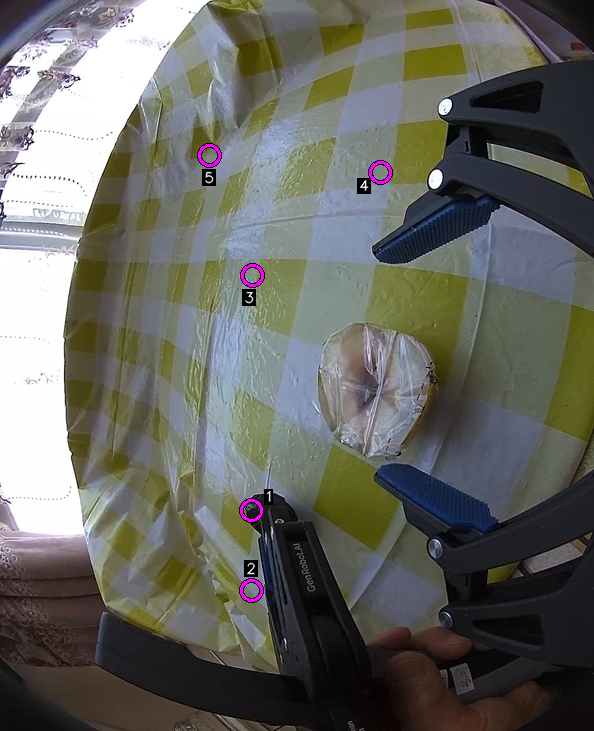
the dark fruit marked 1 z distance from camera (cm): 18.2
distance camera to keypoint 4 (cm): 14.9
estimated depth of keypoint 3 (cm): 23.5
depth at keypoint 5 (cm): 31.1
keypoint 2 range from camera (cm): 23.1
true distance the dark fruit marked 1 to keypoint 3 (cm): 19.1
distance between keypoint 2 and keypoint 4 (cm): 39.8
